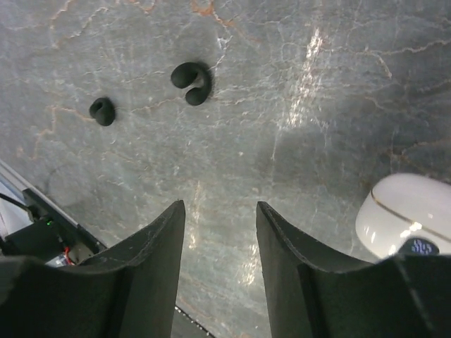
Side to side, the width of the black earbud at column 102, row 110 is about 2.3 cm.
